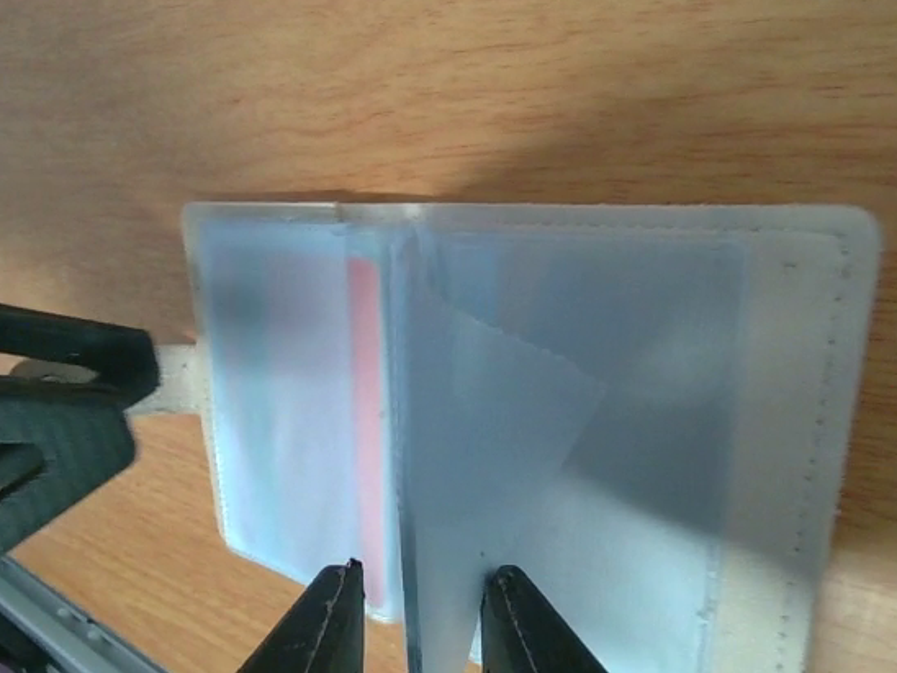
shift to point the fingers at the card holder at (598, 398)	right: 1.3in / up: 0.6in
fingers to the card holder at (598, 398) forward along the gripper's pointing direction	1.3in
